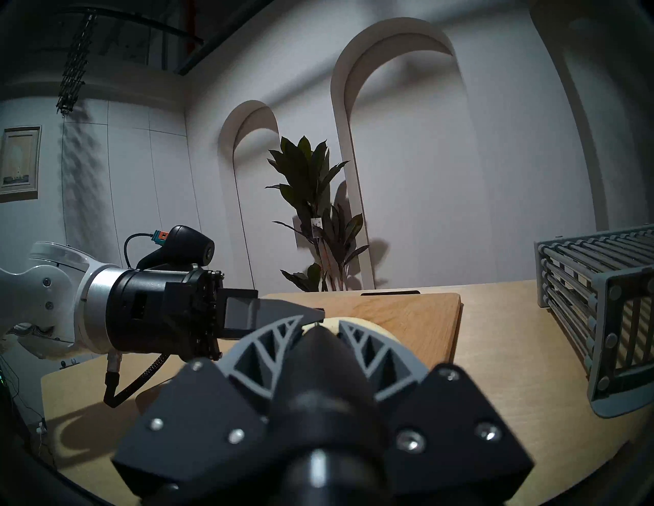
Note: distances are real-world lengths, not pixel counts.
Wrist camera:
How far are the spot at <346, 202> and the spot at <409, 34> from each other?
Answer:
4.0 ft
Give an estimate of the distance between the spot at <191, 120> and the spot at <400, 109>.
Answer:
7.0 ft
Estimate the distance between the camera and the spot at <409, 34>.
Answer:
4.6 ft
Straight-line distance, the spot at <398, 135> to the spot at <467, 110>?
Answer:
1.4 ft
what depth is the spot at <265, 98> at
Answer:
6.2 ft
